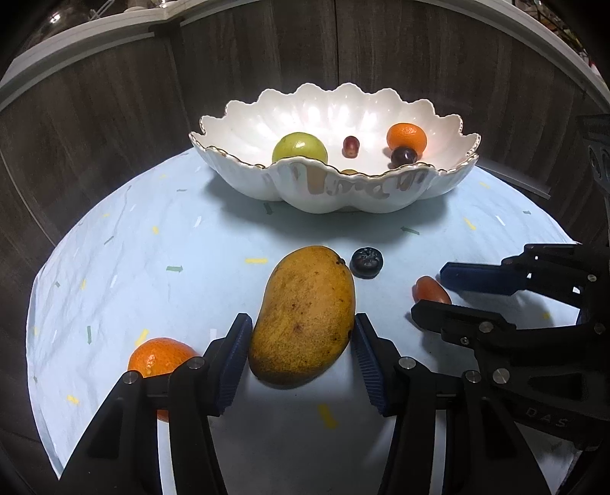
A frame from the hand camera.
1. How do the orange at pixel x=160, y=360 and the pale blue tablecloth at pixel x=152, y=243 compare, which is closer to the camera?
The orange is the nearer one.
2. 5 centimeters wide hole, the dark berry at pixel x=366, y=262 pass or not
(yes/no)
Yes.
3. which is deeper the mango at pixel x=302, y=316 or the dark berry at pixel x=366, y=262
The dark berry, I'd say.
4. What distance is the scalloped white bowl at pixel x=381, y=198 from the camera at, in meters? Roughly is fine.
Roughly 0.13 meters.
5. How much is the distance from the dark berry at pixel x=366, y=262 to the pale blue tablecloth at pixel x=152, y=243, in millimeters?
Looks like 181 millimeters.
